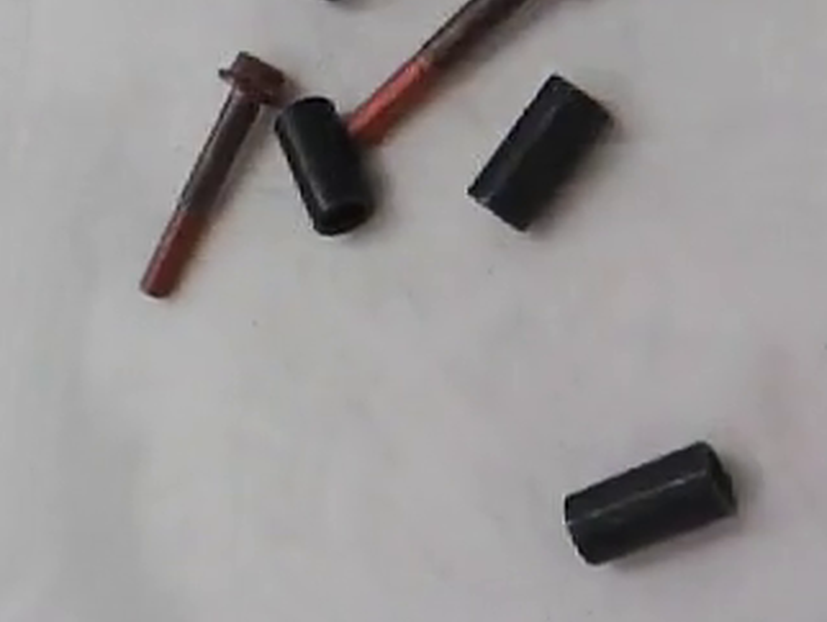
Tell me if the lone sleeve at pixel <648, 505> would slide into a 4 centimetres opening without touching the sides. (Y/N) Y
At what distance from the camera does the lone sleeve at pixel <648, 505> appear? approx. 0.279 metres
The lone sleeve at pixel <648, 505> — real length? approx. 0.036 metres
